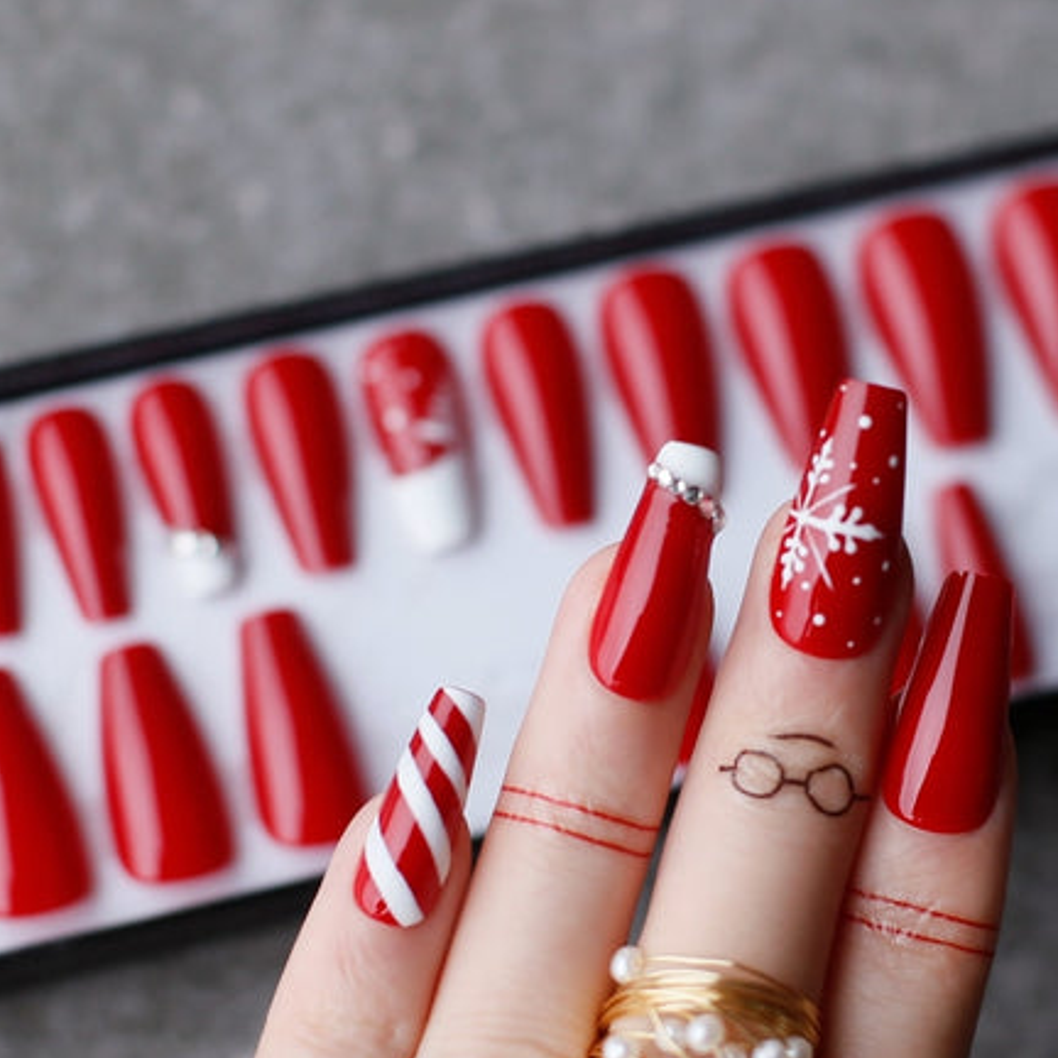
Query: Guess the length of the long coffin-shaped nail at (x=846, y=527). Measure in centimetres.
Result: 2.5 centimetres end to end.
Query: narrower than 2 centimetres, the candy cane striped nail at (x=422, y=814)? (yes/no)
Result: Yes
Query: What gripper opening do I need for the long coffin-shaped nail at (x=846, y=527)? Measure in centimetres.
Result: About 1.0 centimetres across.
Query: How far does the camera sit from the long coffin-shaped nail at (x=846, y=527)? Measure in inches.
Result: I'd estimate 8.2 inches.
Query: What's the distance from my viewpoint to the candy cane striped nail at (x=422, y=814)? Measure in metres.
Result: Approximately 0.214 metres.
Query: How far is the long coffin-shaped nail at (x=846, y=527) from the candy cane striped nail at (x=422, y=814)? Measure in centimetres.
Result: The distance is about 4.7 centimetres.
